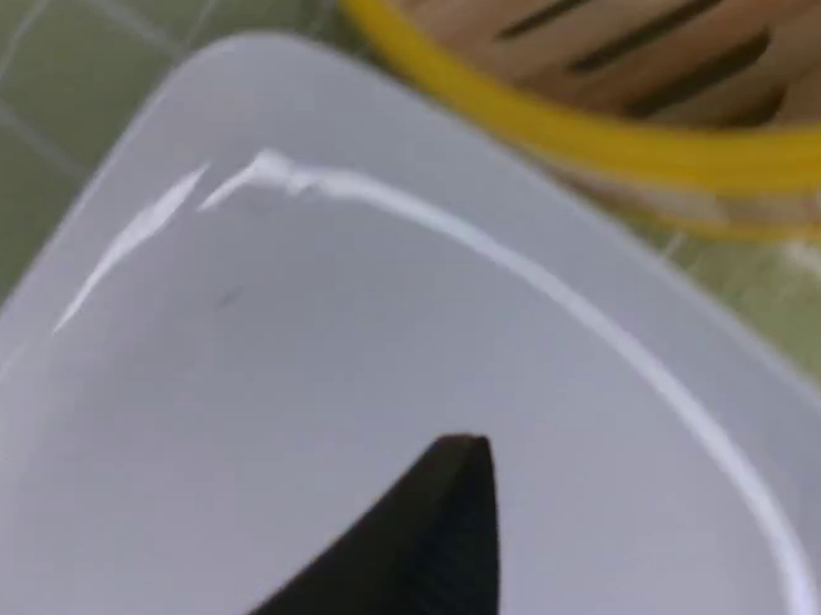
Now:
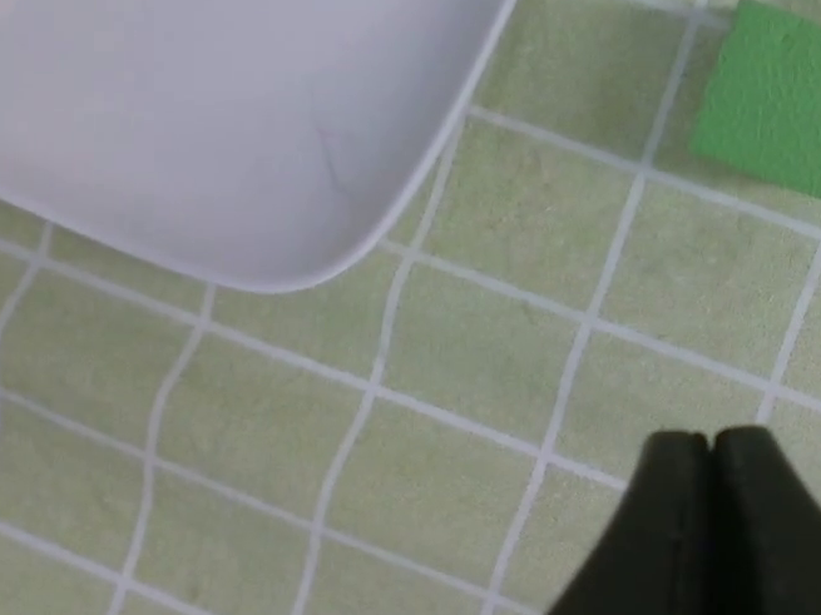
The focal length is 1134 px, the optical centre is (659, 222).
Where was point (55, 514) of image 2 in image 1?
out of view
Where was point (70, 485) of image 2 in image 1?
out of view
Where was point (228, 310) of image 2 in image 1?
out of view
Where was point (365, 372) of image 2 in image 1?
out of view
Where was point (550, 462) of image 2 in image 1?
out of view
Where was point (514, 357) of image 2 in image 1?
out of view
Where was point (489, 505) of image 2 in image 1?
out of view
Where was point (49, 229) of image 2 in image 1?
out of view
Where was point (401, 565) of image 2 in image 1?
out of view
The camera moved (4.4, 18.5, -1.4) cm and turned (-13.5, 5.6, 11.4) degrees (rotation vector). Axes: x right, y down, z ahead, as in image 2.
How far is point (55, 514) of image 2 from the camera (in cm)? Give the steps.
In image 1: out of view, so can't triangulate
Depth by eye ≈ 32.3 cm
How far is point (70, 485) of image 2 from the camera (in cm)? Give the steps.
In image 1: out of view, so can't triangulate
Depth by eye ≈ 32.1 cm
